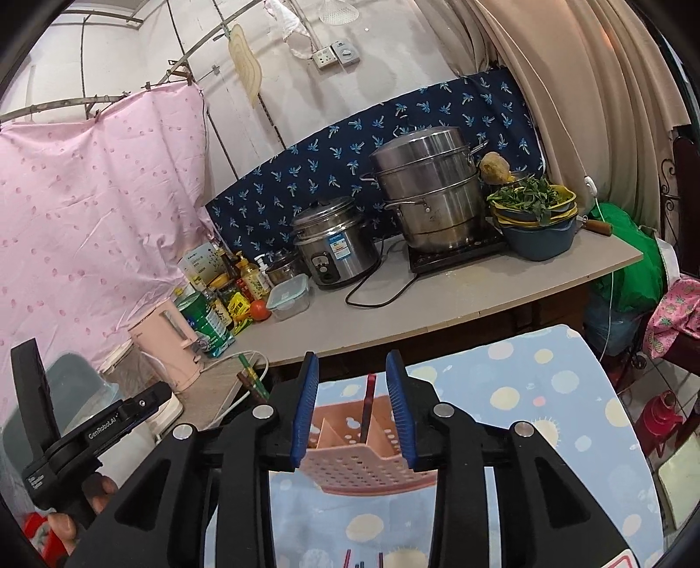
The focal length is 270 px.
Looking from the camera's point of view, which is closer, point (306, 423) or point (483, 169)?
point (306, 423)

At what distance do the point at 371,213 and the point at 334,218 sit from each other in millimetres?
289

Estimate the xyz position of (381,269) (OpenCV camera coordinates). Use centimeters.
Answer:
(9.6, -8.0, 89.1)

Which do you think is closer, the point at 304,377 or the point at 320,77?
the point at 304,377

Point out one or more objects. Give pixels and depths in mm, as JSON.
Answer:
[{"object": "holder", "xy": [368, 459], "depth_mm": 250}]

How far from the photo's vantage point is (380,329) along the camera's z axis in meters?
0.599

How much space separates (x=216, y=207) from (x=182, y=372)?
0.798m

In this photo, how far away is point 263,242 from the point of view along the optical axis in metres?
1.197

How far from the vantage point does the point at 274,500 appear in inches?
13.23

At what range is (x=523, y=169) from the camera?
733 millimetres

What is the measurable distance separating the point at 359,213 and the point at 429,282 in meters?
0.334

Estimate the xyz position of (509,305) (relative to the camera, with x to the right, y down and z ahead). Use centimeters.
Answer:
(32.3, 2.5, 48.9)

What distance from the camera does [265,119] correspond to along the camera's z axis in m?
0.978

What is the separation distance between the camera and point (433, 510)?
245 millimetres

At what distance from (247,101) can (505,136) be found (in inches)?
42.76

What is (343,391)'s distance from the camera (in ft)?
1.716

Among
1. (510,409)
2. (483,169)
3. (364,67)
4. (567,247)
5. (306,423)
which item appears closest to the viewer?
(306,423)

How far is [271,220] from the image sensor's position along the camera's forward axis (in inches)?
44.23
